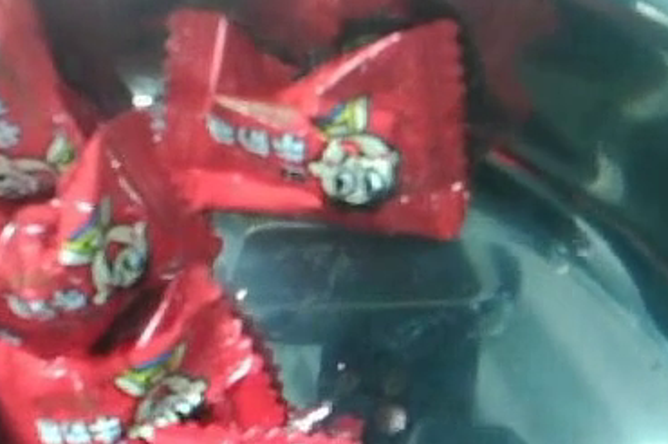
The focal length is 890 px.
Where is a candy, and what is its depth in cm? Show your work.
Pixel: (352, 145)
Edges: (167, 119), (463, 130)
Size in the image = √((463 - 167)² + (130 - 119)²) = 296 px
Real size ≈ 3.8 cm
Depth = focal length × real size / size in the image = 890 × 3.8 / 296 = 11.4 cm
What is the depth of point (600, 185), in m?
0.112
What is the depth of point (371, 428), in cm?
12.8
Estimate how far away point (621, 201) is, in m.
0.111
